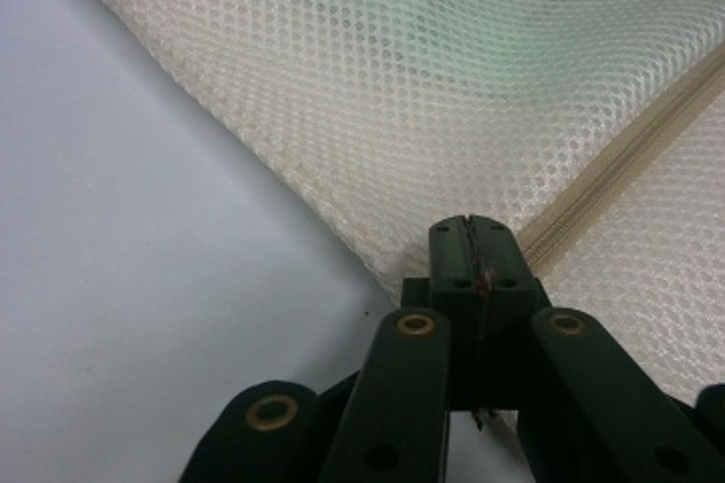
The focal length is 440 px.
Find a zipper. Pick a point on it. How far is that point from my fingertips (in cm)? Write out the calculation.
Where the fingertips would meet: at (464, 249), depth: about 11.2 cm
Zipper: at (625, 164), depth: about 12.7 cm
Forward = object depth - fingertip depth = 12.7 - 11.2 = 1.5 cm
Right of the fingertips: about 4.8 cm
Down from the fingertips: about -2.5 cm
Distance = sqrt(forward^2 + right^2 + down^2) = sqrt(1.5^2 + 4.8^2 + (-2.5)^2) = 5.6 cm
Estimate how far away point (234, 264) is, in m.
0.111
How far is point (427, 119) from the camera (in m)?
0.139
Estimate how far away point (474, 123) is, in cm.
14.1
